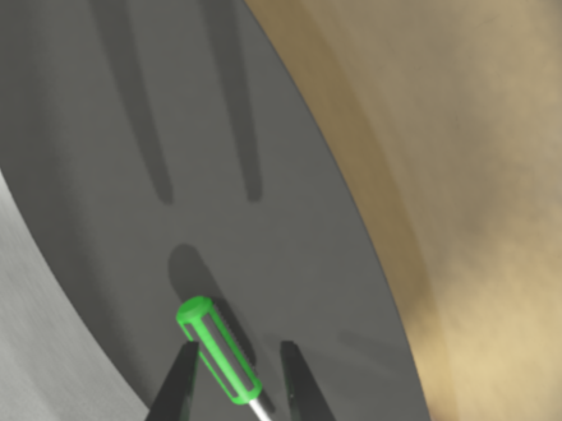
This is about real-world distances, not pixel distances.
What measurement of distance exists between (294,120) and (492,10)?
15.8 cm

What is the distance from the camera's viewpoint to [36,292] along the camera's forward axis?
0.535 ft

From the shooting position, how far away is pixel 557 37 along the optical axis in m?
0.12

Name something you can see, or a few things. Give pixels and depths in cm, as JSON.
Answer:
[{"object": "screwdriver", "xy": [222, 355], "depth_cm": 16.4}]

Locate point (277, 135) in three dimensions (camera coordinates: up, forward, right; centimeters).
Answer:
(3.8, 16.7, -0.1)

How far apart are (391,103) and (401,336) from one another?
0.914 feet

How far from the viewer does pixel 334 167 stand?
0.17 meters

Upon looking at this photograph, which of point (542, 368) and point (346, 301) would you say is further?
point (542, 368)

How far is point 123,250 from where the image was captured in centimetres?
16.7

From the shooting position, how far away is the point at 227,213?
0.17 metres

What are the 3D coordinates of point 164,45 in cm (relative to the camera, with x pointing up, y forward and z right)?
(8.7, 15.0, -5.7)

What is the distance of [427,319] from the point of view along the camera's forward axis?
64.0cm

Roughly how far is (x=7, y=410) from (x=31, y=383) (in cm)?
6.1

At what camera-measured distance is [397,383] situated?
0.21 meters

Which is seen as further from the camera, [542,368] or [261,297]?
[542,368]

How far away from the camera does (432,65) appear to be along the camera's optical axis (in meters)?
0.26

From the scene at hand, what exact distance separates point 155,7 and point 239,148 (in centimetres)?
9.1
